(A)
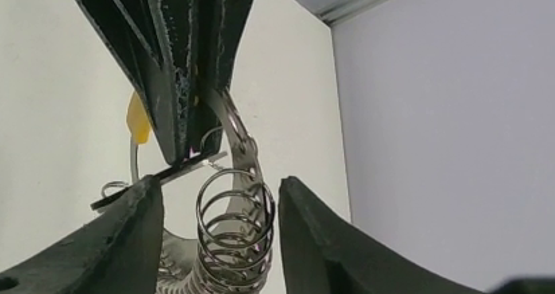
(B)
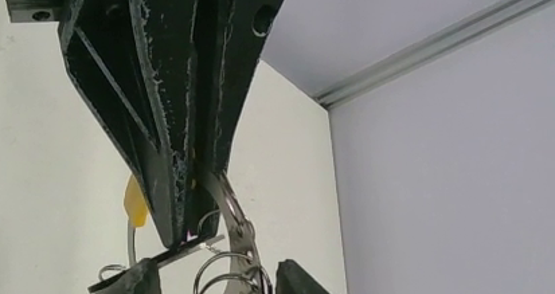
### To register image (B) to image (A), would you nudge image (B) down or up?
Up.

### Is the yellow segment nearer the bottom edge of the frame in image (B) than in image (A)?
Yes.

